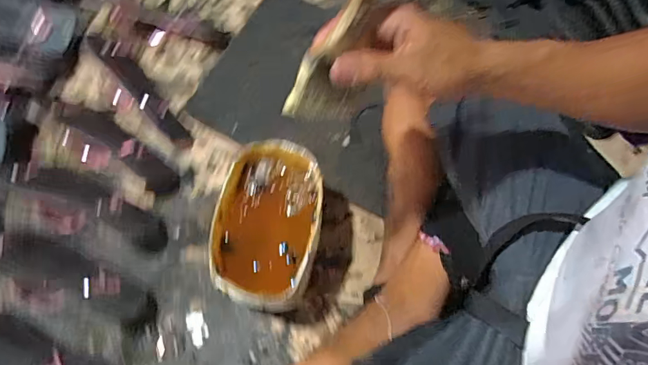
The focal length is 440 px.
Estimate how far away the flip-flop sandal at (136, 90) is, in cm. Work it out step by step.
Edge pixels: (93, 34), (190, 146)
Physical size ≈ 23.3 cm
Size in pixels = sqrt((190 - 93)^2 + (146 - 34)^2) = 148 px
Depth = focal length * physical size / size in pixels = 440 * 23.3 / 148 = 69.3 cm
